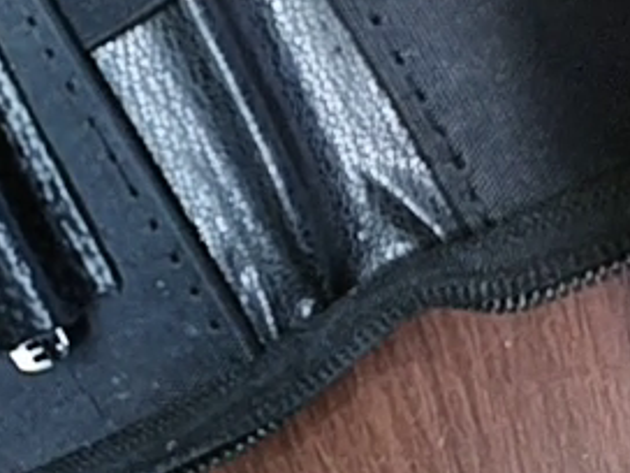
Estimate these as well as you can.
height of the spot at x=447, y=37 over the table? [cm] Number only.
1.6
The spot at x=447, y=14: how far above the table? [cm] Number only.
1.7
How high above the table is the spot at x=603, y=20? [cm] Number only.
2.5
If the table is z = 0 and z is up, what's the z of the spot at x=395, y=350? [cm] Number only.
0.0
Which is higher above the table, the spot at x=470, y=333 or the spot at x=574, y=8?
spot at x=574, y=8
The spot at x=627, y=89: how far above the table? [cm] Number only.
2.5
